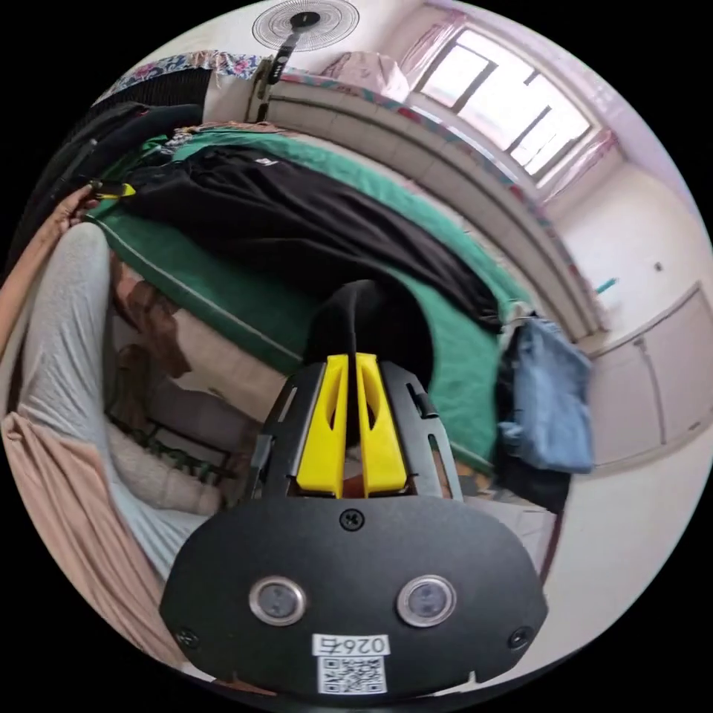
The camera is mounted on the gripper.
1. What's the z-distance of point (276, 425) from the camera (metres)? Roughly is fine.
0.08
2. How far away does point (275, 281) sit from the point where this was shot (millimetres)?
320
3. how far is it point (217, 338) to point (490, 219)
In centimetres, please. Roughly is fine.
187
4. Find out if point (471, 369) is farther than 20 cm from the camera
yes
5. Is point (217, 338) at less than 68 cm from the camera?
yes
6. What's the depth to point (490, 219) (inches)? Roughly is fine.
47
